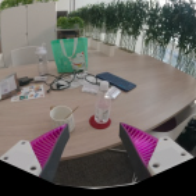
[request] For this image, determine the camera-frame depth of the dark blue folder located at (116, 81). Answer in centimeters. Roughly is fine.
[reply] The depth of the dark blue folder located at (116, 81) is 79cm.
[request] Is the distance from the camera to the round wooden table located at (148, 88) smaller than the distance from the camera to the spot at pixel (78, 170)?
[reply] yes
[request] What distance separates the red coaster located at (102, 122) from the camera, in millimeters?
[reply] Seen from the camera, the red coaster located at (102, 122) lies at a depth of 489mm.
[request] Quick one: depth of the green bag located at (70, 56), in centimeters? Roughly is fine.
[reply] In this image, the depth of the green bag located at (70, 56) is roughly 82cm.
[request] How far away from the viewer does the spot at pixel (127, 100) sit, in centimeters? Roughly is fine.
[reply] The camera sees the spot at pixel (127, 100) at a depth of 63cm.
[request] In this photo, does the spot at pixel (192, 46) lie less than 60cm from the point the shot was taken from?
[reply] no
